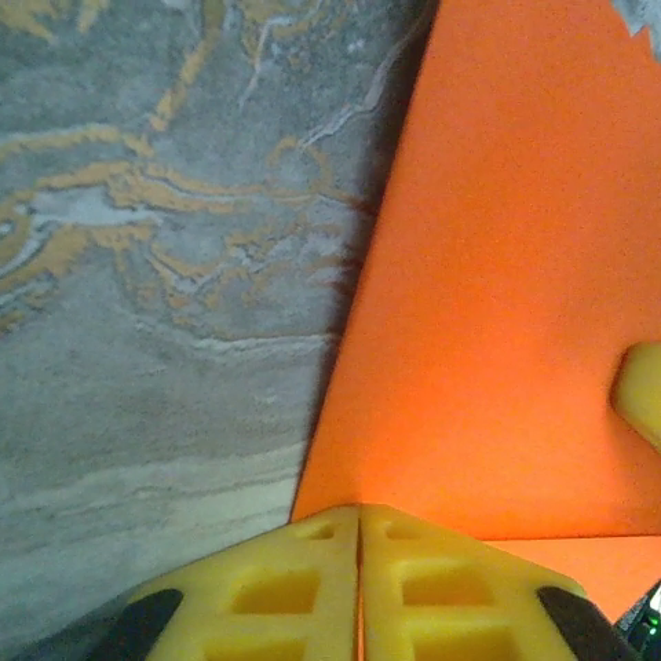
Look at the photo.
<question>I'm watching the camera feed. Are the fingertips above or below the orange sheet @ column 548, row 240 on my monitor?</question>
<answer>below</answer>
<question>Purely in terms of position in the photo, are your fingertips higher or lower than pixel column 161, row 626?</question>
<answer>higher</answer>
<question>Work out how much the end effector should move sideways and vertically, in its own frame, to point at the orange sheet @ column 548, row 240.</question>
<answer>right 1.4in, then up 1.7in</answer>
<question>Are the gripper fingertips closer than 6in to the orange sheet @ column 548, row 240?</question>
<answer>yes</answer>
